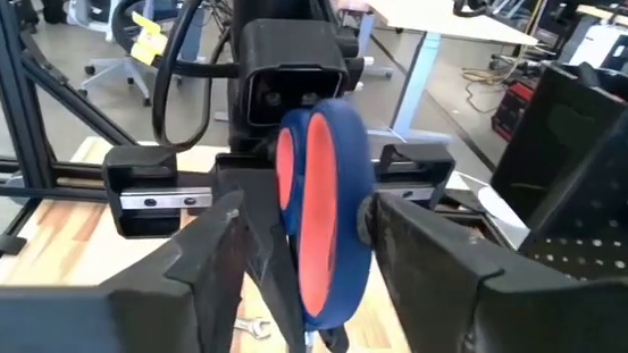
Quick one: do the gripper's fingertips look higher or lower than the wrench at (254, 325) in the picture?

Higher.

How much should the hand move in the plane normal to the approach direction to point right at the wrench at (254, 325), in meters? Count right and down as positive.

-0.029, 0.296

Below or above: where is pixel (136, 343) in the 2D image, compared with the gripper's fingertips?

Below.

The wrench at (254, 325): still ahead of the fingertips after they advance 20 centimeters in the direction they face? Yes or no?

Yes.

